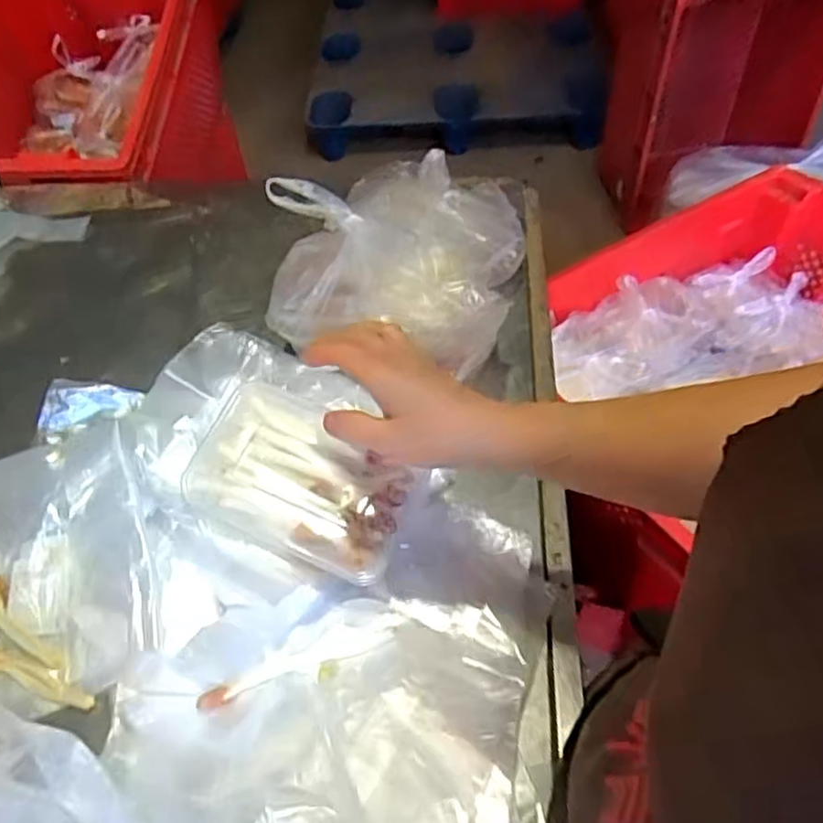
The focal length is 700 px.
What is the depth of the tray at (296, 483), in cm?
53.0
